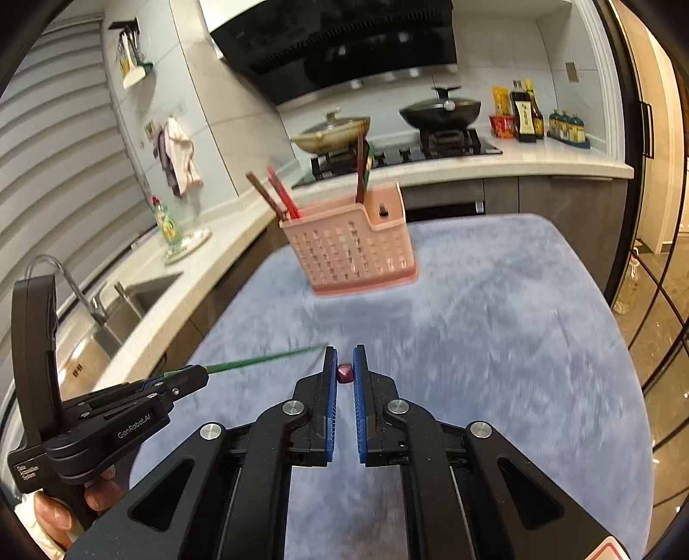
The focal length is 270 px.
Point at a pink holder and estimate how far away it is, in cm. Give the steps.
Pixel: (348, 247)
Edges: (298, 258), (407, 231)
Apparent size = √((407 − 298)² + (258 − 231)²) = 112 px
Physical size ≈ 17.8 cm
Distance from the camera = focal length × physical size / apparent size = 270 × 17.8 / 112 = 42.9 cm
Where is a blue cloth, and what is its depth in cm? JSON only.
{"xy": [506, 333], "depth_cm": 28.1}
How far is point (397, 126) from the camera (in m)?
1.105
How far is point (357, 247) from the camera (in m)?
0.391
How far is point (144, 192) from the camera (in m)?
0.920
